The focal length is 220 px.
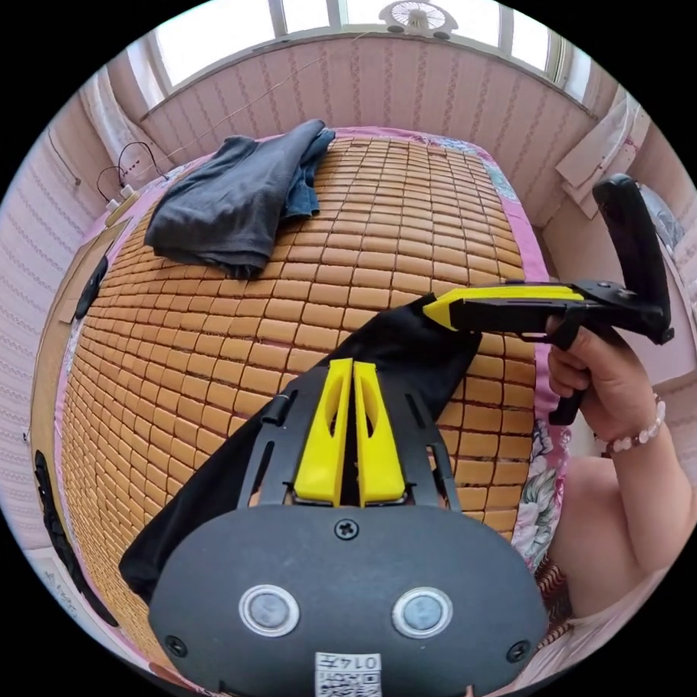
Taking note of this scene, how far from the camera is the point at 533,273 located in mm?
234

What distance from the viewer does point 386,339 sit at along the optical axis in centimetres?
19.4

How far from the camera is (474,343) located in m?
0.183

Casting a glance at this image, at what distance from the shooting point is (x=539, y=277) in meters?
0.227

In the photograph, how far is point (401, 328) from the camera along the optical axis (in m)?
0.191
